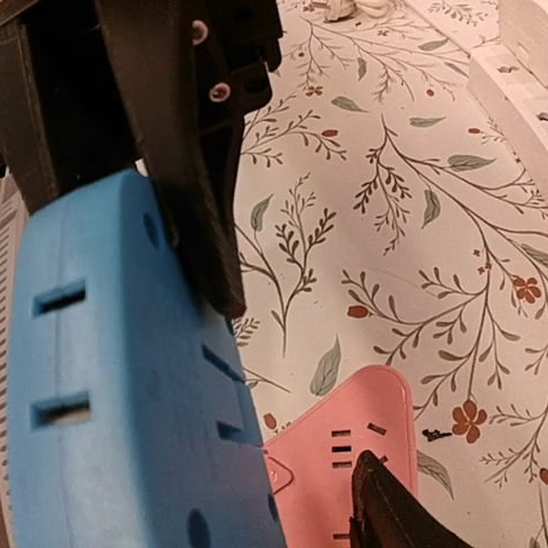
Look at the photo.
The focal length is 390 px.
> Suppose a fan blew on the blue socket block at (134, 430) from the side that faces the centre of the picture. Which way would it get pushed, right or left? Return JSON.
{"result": "left"}
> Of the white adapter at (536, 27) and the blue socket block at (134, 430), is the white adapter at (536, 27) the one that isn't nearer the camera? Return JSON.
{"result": "yes"}
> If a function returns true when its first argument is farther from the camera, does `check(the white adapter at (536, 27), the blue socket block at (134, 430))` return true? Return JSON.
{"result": "yes"}
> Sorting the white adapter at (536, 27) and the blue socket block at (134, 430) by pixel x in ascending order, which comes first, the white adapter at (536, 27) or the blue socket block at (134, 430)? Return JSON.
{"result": "the blue socket block"}
